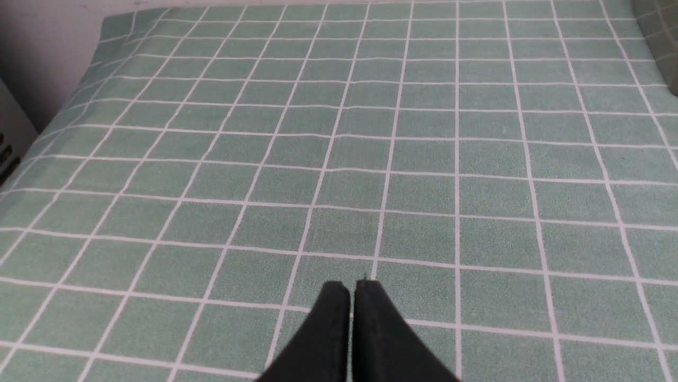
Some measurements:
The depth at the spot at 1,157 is 0.518m.
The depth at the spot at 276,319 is 0.253m.
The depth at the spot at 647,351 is 0.226m.
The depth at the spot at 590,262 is 0.262m.
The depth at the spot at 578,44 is 0.412m.
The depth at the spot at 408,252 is 0.275m.
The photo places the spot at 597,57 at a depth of 0.398m.
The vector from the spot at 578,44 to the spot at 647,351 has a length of 0.282m.
